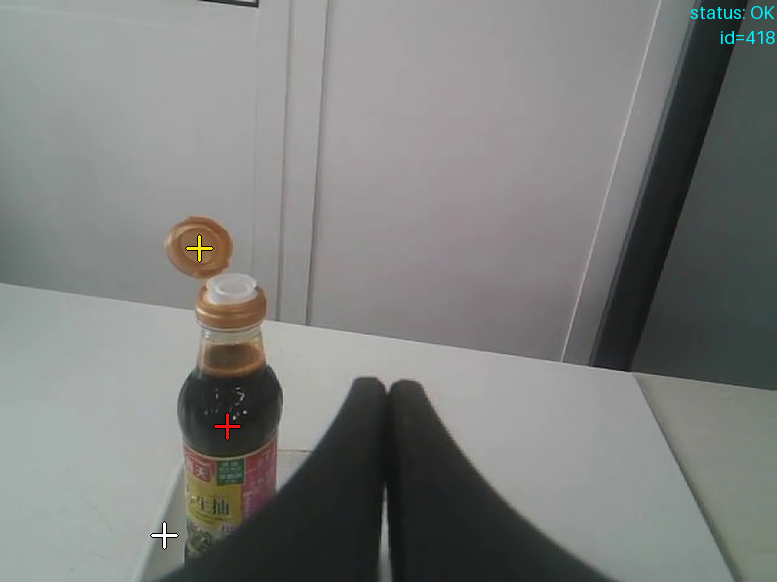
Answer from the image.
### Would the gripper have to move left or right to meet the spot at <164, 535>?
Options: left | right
left

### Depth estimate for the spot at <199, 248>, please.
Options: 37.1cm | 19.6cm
37.1cm

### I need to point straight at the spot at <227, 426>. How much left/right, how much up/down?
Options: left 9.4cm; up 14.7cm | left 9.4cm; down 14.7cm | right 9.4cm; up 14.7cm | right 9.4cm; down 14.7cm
left 9.4cm; down 14.7cm

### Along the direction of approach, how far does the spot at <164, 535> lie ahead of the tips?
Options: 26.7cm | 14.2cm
26.7cm

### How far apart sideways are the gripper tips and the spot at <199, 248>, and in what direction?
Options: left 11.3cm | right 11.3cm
left 11.3cm

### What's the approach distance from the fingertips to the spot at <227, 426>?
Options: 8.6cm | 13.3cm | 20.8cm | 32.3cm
20.8cm

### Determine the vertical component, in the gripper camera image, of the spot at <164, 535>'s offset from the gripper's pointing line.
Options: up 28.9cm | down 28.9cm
down 28.9cm

